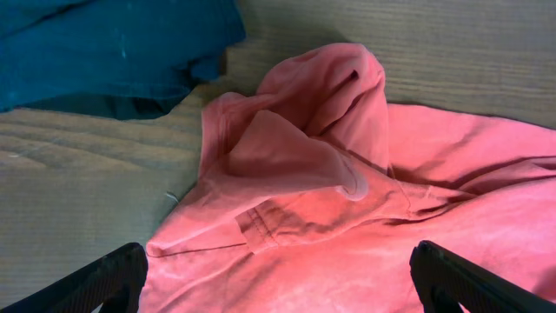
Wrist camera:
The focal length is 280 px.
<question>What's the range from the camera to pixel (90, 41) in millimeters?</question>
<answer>153</answer>
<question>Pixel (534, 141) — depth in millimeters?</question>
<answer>273</answer>
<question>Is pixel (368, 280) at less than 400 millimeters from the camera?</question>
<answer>yep</answer>
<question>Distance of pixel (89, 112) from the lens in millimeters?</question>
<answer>228</answer>
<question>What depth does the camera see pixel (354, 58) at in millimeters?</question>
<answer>213</answer>
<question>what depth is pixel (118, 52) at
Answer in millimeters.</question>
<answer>157</answer>
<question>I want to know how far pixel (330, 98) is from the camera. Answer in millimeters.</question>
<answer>225</answer>
